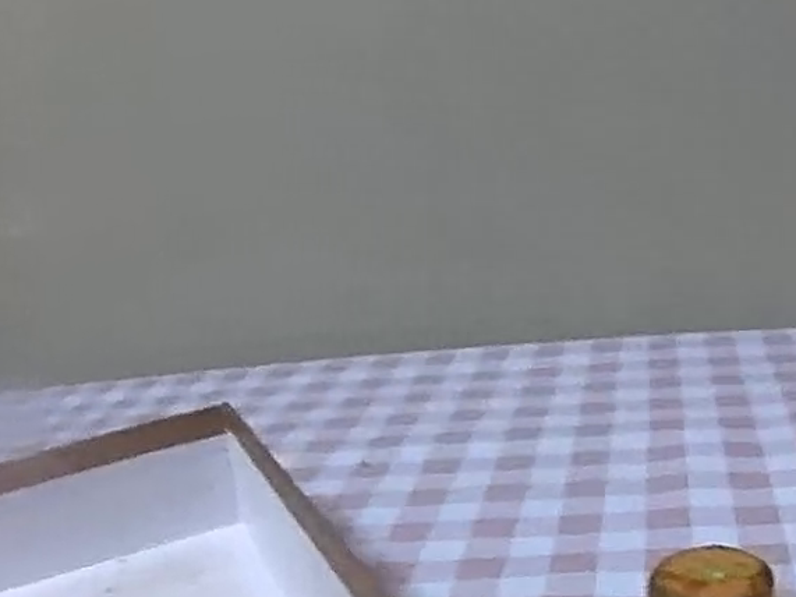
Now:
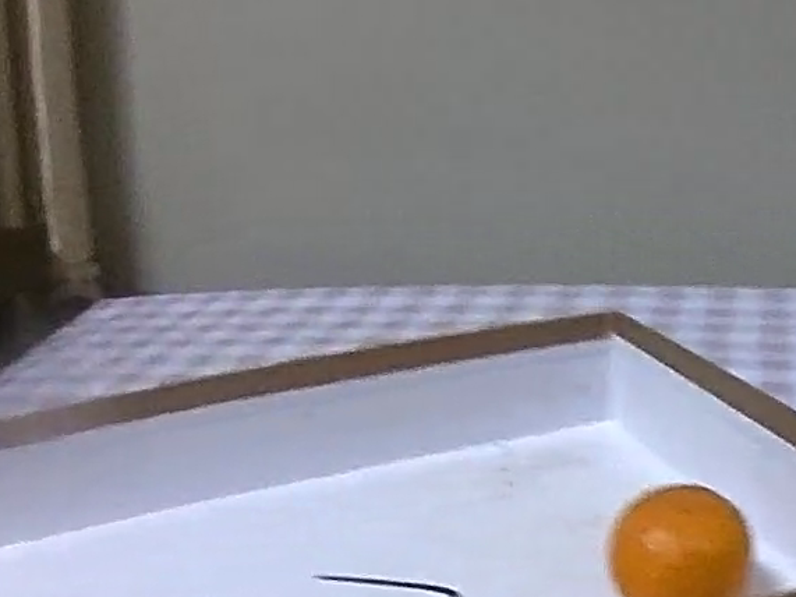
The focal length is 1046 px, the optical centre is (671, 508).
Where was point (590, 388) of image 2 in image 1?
[215, 489]
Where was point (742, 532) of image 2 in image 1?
out of view
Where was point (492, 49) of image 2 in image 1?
[205, 120]
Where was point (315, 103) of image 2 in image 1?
[46, 195]
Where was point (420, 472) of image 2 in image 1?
out of view
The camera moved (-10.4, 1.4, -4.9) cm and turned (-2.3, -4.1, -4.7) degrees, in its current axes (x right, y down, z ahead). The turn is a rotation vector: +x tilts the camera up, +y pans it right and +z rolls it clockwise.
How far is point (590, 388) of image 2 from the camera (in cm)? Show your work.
Same point in image 1: (215, 489)
Lens distortion: too large to triangulate
Depth by eye ≈ 40.1 cm
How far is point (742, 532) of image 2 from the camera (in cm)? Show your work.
Same point in image 1: out of view, so can't triangulate
Depth by eye ≈ 27.7 cm
